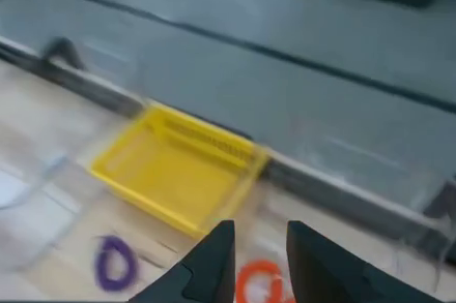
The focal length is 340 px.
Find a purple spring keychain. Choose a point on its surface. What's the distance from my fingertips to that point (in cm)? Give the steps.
Where the fingertips would meet: at (262, 232), depth ≈ 10.9 cm
Purple spring keychain: at (114, 243), depth ≈ 34.7 cm
Forward = object depth − fingertip depth = 34.7 − 10.9 = 23.8 cm
Right of the fingertips ≈ -12.9 cm
Down from the fingertips ≈ 5.3 cm
Total distance = √(forward² + right² + down²) = √(23.8² + (-12.9)² + 5.3²) = 27.6 cm
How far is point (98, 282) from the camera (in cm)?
32.3
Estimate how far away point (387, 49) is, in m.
2.01
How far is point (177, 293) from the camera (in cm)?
6.1
